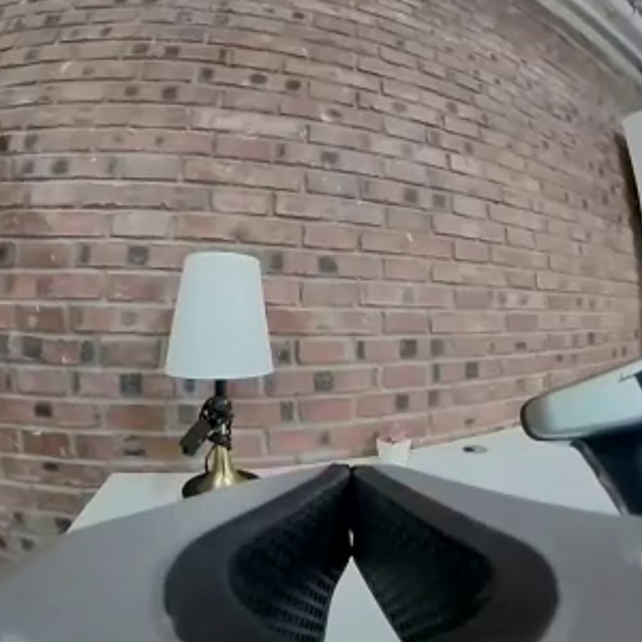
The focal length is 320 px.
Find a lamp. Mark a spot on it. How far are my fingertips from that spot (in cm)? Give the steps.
Where the fingertips would meet: at (371, 458), depth ≈ 11.0 cm
Lamp: at (217, 339), depth ≈ 41.1 cm
Forward = object depth − fingertip depth = 41.1 − 11.0 = 30.1 cm
Right of the fingertips ≈ -18.4 cm
Down from the fingertips ≈ -1.5 cm
Total distance = √(forward² + right² + down²) = √(30.1² + (-18.4)² + (-1.5)²) = 35.3 cm
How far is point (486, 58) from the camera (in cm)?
87.7
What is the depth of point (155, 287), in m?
0.54
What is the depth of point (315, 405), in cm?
62.8
